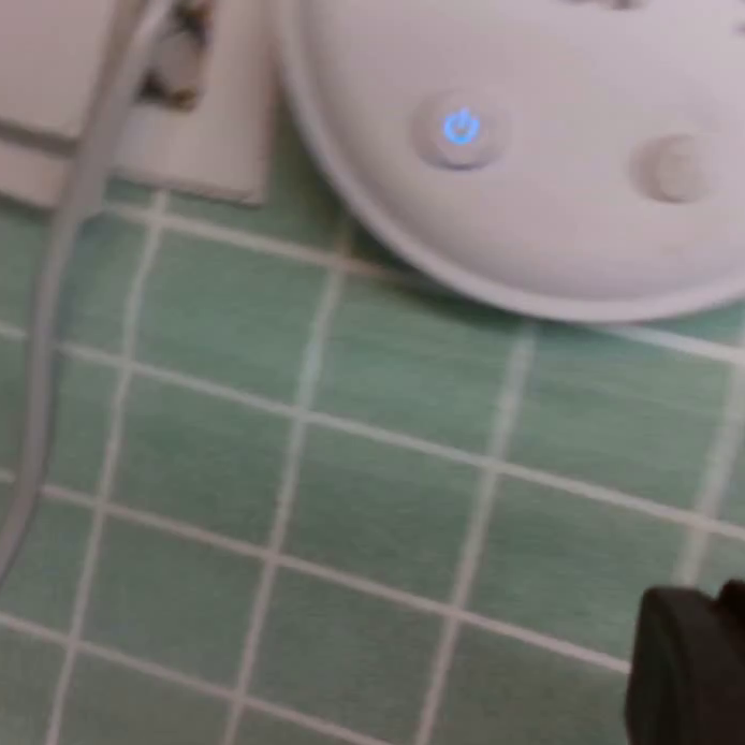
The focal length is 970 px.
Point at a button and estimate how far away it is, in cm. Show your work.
Position in the image: (459, 119)
Edge pixels: (412, 130), (506, 130)
Apparent size = 506 - 412 = 94 px
True size ≈ 1.9 cm
Distance = focal length · true size / apparent size = 970 · 1.9 / 94 = 19.6 cm
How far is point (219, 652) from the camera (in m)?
0.248
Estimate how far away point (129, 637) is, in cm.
25.3
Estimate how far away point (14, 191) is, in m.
0.223
